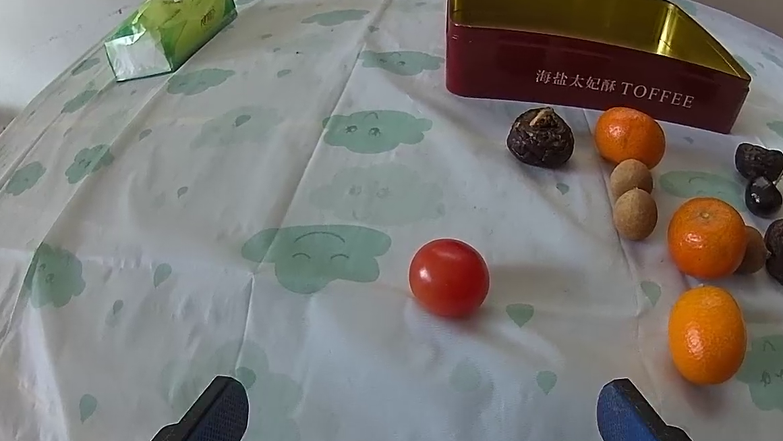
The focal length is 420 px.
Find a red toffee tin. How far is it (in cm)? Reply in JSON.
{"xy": [537, 37], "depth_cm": 22.6}
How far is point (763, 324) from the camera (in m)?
0.158
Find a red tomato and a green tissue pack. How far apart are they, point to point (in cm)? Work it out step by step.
Red tomato: at (447, 272), depth ≈ 15.3 cm
Green tissue pack: at (192, 7), depth ≈ 32.2 cm
Gap across the image ≈ 36.0 cm
Depth gap = 32.2 − 15.3 = 16.9 cm
Distance = √(gap across the image² + depth gap²) = √(36.0² + 16.9²) = 39.8 cm
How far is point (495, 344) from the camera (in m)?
0.159
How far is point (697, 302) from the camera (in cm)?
14.0
